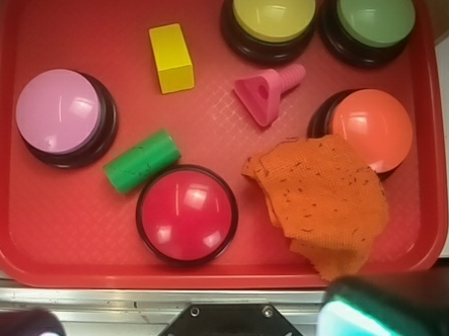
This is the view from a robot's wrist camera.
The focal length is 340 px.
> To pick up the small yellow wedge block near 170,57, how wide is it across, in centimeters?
3
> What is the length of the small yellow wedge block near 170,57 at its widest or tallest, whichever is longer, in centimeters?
6
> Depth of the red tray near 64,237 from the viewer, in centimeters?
30
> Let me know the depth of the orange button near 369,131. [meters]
0.27
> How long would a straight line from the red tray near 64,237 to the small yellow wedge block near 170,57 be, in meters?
0.19
